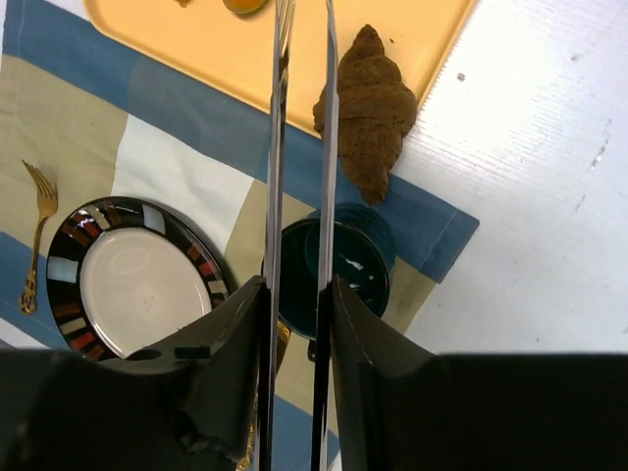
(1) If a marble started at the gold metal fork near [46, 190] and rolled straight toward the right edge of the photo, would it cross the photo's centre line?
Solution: yes
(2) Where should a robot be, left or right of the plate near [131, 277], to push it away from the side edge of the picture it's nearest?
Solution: left
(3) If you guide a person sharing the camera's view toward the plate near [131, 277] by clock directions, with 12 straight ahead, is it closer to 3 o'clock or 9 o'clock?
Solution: 9 o'clock
